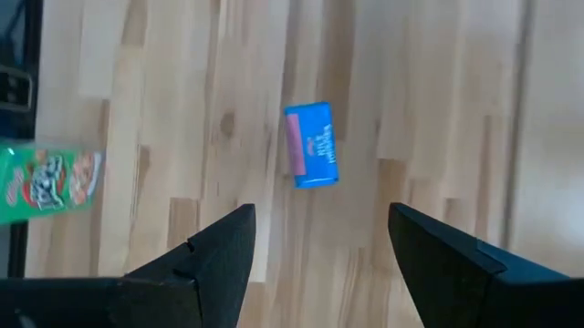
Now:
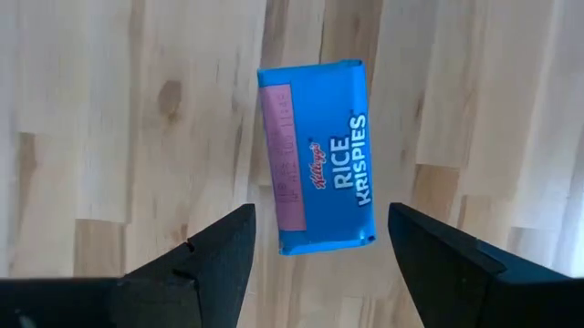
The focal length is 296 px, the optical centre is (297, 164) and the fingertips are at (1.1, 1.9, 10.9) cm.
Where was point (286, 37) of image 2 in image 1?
[295, 89]
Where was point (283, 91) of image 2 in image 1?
[296, 117]
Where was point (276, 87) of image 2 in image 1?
[293, 115]
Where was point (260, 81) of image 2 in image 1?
[286, 113]
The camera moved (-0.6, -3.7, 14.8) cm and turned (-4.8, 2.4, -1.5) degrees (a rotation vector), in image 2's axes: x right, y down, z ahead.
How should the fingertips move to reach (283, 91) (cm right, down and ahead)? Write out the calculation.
Same point in image 1: (296, 117)
Lens distortion: small
Corrected for the turn = (296, 117) rotated by (4.8, -2.4, 1.5) degrees = (285, 91)
Parallax in x = 285 − 283 = 2 px, too small to triangulate
Depth by eye ≈ 10.7 cm
Right of the camera = (x − centre x) × depth / focal length = (283 − 297) × 10.7 / 296 = -0.5 cm
Down from the camera = (y − centre y) × depth / focal length = (91 − 164) × 10.7 / 296 = -2.6 cm
From the fingertips = (right, down, depth) − fingertips = (-0.5, -2.6, 10.7) − (1.1, 1.9, 10.9) = (-1.6, -4.5, -0.2) cm
Between the fingers? no
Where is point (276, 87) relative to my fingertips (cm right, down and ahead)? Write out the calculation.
Same point in image 1: (293, 115)
Lens distortion: small
Corrected for the turn = (293, 115) rotated by (4.8, -2.4, 1.5) degrees = (282, 89)
Parallax in x = 282 − 276 = 6 px, too small to triangulate
Depth by eye ≈ 10.7 cm
Right of the camera = (x − centre x) × depth / focal length = (276 − 297) × 10.7 / 296 = -0.8 cm
Down from the camera = (y − centre y) × depth / focal length = (87 − 164) × 10.7 / 296 = -2.8 cm
From the fingertips = (right, down, depth) − fingertips = (-0.8, -2.8, 10.7) − (1.1, 1.9, 10.9) = (-1.9, -4.7, -0.2) cm
Between the fingers? no
